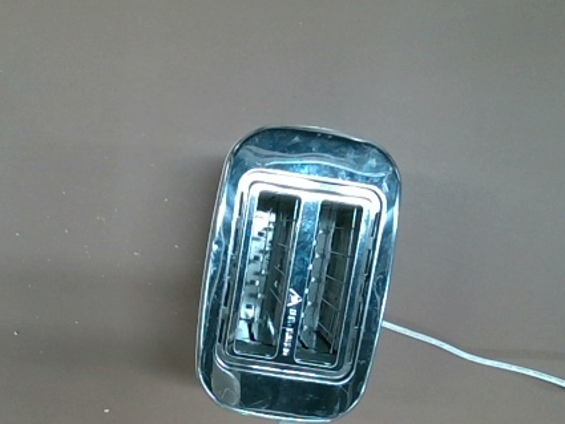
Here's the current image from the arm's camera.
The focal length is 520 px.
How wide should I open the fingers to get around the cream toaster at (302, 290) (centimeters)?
About 15.1cm
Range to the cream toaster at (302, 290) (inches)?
About 16.9in
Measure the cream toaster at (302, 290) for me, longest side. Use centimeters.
About 24.3cm
